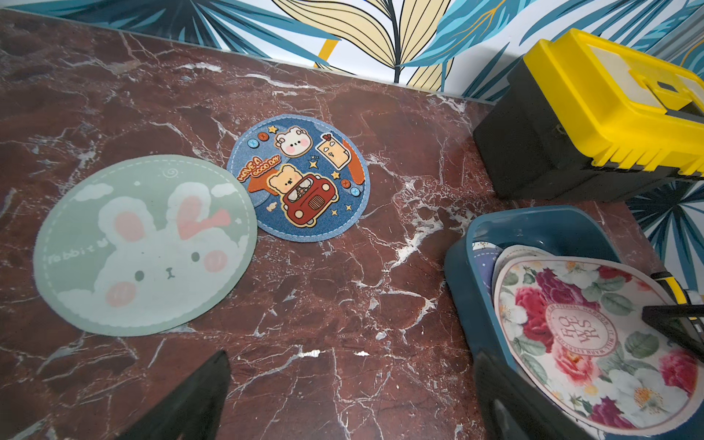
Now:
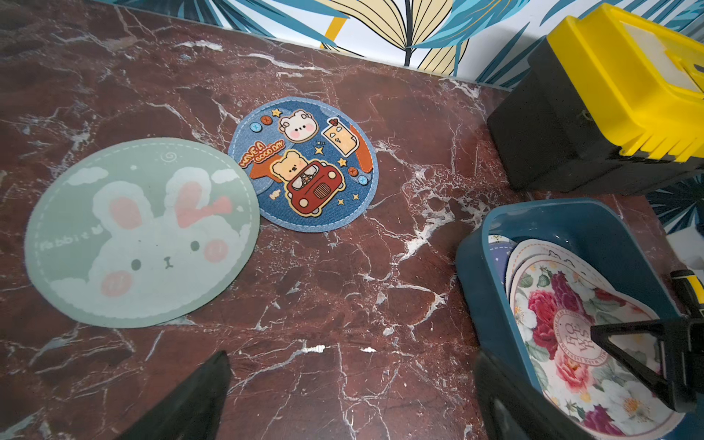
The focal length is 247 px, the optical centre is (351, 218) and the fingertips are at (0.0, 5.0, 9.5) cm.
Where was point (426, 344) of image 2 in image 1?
[418, 347]
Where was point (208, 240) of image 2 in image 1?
[208, 251]
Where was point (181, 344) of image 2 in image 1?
[182, 351]
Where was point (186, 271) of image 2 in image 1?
[187, 280]
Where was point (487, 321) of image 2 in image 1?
[474, 325]
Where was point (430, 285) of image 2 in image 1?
[420, 291]
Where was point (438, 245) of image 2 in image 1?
[428, 252]
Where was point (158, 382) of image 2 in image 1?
[160, 388]
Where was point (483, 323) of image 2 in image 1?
[470, 326]
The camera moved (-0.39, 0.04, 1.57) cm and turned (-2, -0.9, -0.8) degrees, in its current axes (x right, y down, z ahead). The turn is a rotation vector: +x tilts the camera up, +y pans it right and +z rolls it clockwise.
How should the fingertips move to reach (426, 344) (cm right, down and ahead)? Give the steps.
Match in image 1: (418, 347)
Lens distortion: small
With the camera's turn undone = (418, 347) rotated by (2, 0.9, 0.8) degrees = (419, 338)
Disparity in x = 419 - 426 = -7 px, too small to triangulate
Depth ~ 26.4 cm
Right of the camera ~ 8.1 cm
Down from the camera ~ 12.6 cm
Offset = (right, down, depth) - fingertips = (8.1, 12.6, 26.4) - (0.0, 5.0, 9.5) = (8.1, 7.6, 16.9) cm
If I closed now, would that point be between the fingertips? no
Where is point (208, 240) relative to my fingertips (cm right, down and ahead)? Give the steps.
Match in image 1: (208, 251)
Lens distortion: small
With the camera's turn undone = (208, 251) rotated by (2, 0.9, 0.8) degrees = (213, 240)
Disparity in x = 213 - 208 = 5 px, too small to triangulate
Depth ~ 23.9 cm
Right of the camera = (x - centre x) * depth / focal length = (208 - 351) * 23.9 / 247 = -13.8 cm
Down from the camera = (y - centre y) * depth / focal length = (240 - 218) * 23.9 / 247 = 2.1 cm
Offset = (right, down, depth) - fingertips = (-13.8, 2.1, 23.9) - (0.0, 5.0, 9.5) = (-13.8, -2.9, 14.4) cm
If I closed now, would that point be between the fingertips? no
